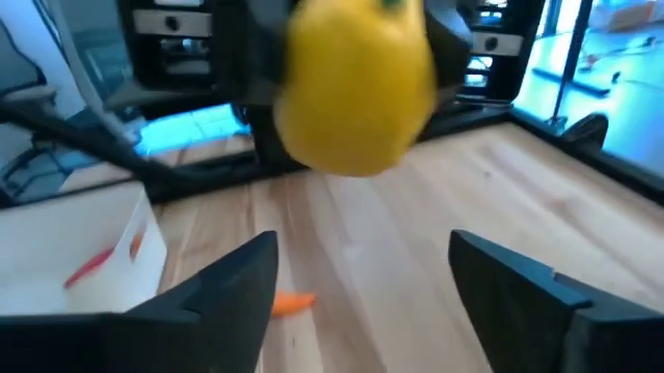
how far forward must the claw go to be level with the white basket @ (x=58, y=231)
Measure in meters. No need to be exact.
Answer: 0.22 metres
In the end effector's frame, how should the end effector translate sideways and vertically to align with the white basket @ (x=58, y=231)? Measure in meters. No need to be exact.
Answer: 0.31 metres left / 0.11 metres down
